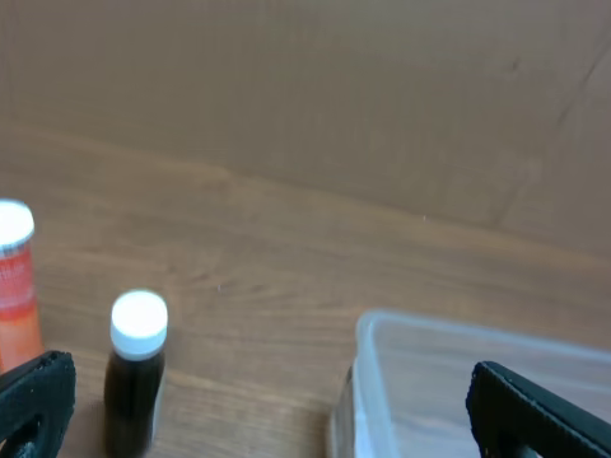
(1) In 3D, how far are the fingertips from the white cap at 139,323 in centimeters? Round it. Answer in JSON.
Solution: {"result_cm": 15}
